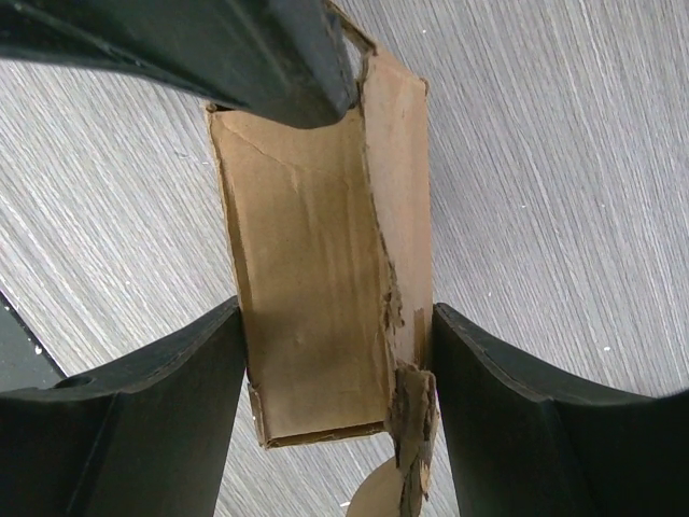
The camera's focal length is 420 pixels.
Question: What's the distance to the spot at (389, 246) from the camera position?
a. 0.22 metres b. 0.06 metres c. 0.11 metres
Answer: c. 0.11 metres

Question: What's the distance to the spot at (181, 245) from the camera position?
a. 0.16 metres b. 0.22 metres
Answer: b. 0.22 metres

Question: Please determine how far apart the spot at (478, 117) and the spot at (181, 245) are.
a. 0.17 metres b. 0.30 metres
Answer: a. 0.17 metres

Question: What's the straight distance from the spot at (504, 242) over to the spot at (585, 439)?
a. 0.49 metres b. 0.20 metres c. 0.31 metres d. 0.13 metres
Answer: b. 0.20 metres

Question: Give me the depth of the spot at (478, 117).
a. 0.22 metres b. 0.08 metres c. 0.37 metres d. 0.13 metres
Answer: a. 0.22 metres

